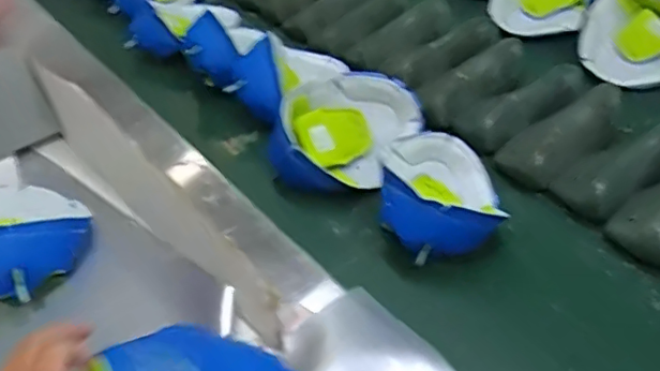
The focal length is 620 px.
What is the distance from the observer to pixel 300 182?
0.789 m

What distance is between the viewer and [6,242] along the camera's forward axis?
635 mm

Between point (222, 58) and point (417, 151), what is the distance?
0.359m

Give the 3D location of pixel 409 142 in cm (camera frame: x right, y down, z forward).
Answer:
(9.9, -5.4, 76.5)

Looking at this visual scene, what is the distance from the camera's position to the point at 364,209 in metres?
0.773

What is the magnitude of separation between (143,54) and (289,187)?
0.514 metres

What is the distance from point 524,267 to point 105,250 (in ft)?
1.571

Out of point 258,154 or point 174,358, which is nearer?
point 174,358

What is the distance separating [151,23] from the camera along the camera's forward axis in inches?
44.37

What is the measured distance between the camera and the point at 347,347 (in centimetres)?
60.5

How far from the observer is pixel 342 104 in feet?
2.683

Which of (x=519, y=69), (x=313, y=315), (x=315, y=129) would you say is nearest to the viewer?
(x=313, y=315)

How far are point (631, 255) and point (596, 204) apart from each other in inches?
2.76

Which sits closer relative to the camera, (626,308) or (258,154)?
(626,308)

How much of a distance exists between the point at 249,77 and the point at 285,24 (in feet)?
0.917

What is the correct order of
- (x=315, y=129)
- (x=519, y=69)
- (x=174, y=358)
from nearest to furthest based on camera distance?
(x=174, y=358), (x=315, y=129), (x=519, y=69)

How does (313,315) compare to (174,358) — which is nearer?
(174,358)

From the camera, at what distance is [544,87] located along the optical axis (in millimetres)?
849

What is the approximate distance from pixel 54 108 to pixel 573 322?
0.726 m

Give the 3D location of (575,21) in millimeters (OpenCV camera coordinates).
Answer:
(419, -279, 1051)

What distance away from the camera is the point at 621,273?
2.270 ft

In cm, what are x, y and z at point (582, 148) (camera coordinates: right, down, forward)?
(33.4, -4.9, 81.6)

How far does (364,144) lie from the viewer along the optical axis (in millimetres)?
827
